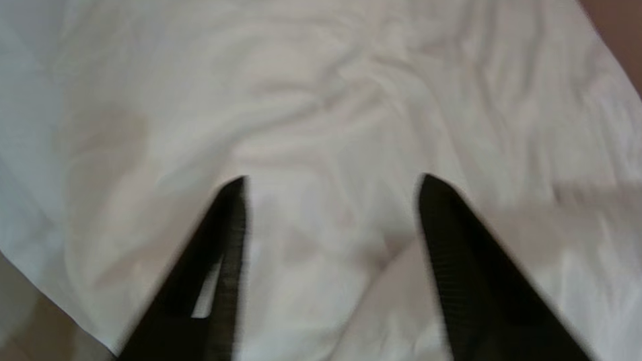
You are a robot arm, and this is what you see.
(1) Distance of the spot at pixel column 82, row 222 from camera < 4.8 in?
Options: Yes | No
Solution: No
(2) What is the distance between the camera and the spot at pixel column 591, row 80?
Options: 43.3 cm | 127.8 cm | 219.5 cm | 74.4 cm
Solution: 127.8 cm
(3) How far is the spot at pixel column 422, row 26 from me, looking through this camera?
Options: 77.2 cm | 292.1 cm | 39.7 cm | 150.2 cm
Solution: 77.2 cm
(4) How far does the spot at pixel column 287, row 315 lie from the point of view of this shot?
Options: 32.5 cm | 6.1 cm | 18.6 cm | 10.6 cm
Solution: 32.5 cm
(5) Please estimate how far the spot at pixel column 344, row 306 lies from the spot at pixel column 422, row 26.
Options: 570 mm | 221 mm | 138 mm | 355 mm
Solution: 570 mm
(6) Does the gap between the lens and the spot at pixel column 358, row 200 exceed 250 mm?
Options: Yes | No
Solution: Yes
